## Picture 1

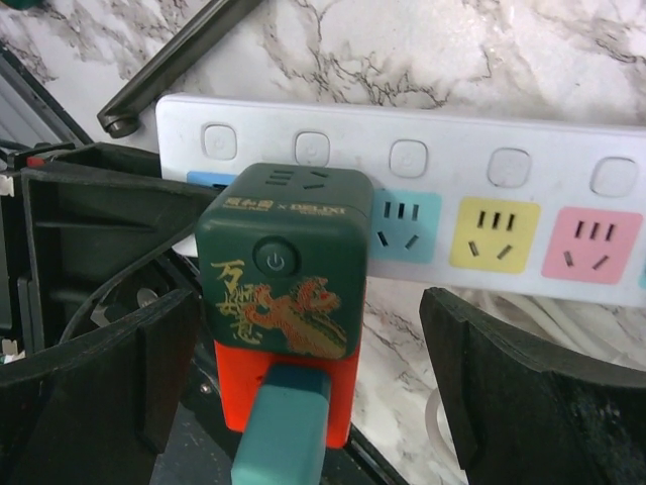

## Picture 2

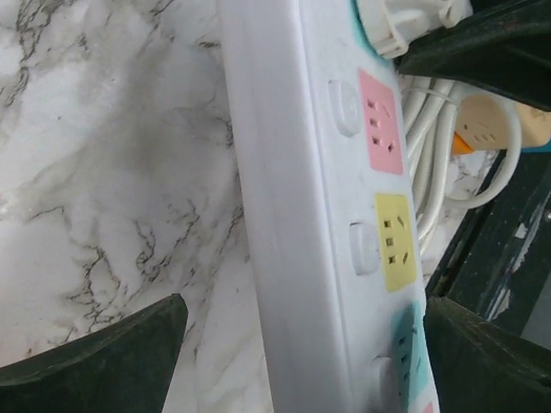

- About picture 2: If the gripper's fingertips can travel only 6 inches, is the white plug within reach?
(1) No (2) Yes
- (2) Yes
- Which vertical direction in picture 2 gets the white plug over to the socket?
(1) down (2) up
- (1) down
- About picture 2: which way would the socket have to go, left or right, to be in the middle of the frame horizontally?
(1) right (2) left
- (2) left
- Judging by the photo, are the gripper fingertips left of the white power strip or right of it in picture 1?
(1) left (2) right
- (1) left
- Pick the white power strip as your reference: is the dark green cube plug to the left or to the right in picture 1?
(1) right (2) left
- (2) left
